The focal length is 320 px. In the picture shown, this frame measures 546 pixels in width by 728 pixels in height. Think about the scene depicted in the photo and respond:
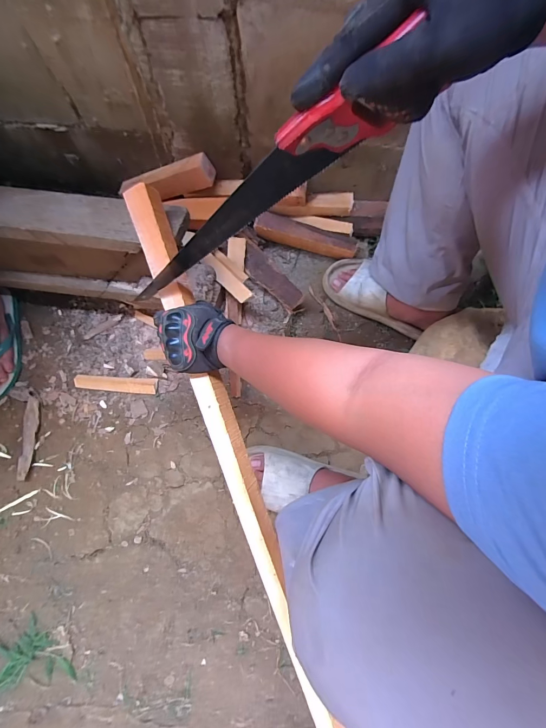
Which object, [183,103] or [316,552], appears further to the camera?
[183,103]

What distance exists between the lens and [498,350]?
53.2 cm

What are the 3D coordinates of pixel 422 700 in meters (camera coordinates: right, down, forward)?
(0.069, 0.156, 0.149)

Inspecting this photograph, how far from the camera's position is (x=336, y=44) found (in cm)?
24.7

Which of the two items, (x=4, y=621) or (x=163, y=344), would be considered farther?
(x=4, y=621)

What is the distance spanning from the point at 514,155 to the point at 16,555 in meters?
1.070

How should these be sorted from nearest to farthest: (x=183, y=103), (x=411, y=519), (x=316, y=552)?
(x=411, y=519), (x=316, y=552), (x=183, y=103)

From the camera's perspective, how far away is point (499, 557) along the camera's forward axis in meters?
0.159

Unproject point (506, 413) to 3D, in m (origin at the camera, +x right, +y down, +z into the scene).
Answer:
(0.125, 0.027, 0.173)

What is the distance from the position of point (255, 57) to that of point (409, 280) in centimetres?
43.9

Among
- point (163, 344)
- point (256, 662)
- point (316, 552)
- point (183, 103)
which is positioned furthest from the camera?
point (256, 662)

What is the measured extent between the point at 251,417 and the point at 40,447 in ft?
1.515

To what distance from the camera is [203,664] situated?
62.4cm

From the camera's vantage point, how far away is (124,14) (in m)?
0.458

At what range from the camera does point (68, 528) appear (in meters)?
0.677

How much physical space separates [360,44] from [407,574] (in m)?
0.363

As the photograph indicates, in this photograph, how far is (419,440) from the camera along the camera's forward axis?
0.201 meters

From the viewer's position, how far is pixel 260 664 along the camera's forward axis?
2.068 feet

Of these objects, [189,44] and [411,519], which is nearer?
[411,519]

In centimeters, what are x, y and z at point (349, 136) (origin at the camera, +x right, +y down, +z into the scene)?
(7.4, -22.1, 31.3)

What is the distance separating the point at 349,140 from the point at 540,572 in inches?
14.24

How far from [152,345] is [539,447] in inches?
28.70

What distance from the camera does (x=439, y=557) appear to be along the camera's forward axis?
17.4 centimetres
